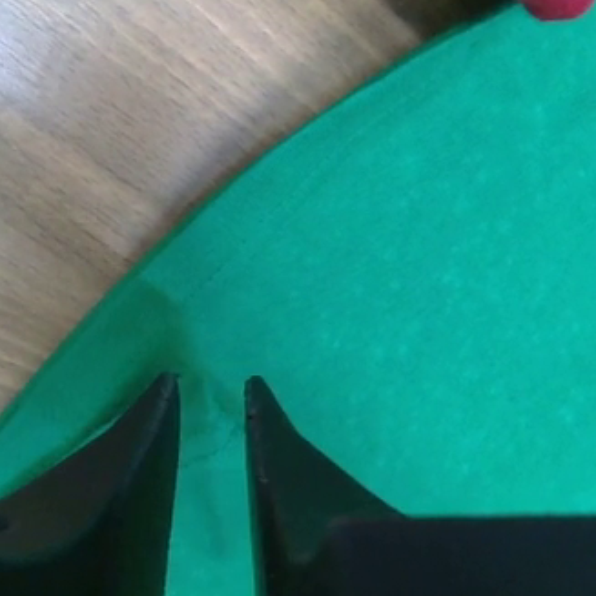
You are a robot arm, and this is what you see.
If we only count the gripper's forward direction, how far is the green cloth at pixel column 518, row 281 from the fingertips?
1.8 in ahead.
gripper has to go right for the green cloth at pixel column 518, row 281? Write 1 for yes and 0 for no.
1
